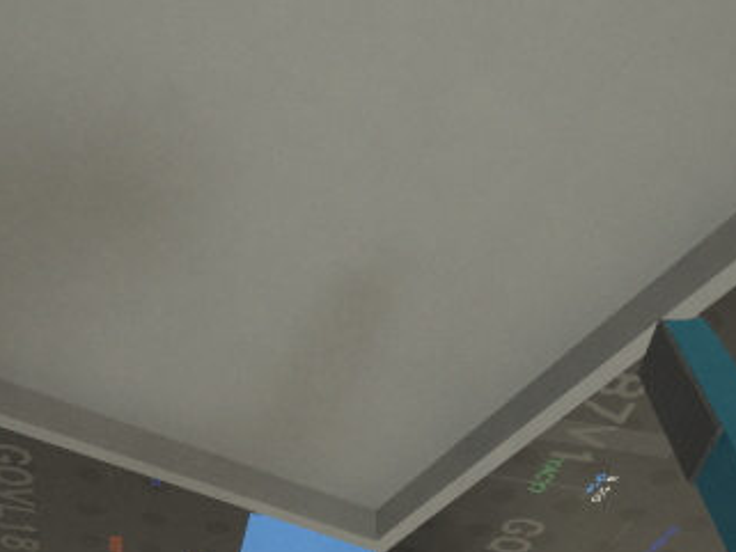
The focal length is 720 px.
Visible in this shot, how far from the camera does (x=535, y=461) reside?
27.5cm

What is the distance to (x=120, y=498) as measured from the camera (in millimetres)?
292

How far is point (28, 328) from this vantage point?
0.716ft

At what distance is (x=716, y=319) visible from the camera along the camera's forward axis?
0.224m

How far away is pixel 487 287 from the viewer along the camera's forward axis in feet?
0.686

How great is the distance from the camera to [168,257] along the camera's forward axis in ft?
0.652

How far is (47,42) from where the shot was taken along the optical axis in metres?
0.152
